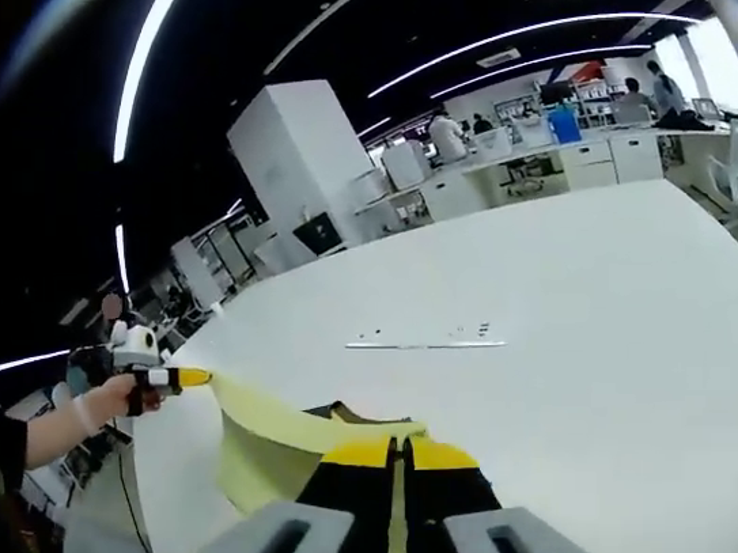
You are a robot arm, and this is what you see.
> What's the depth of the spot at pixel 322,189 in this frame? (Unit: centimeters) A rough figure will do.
281
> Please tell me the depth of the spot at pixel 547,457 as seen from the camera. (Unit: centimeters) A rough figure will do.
17
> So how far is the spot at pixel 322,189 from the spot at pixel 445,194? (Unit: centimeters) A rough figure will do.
126
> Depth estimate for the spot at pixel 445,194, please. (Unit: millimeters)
2206
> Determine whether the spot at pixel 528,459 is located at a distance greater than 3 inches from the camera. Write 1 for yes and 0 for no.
1
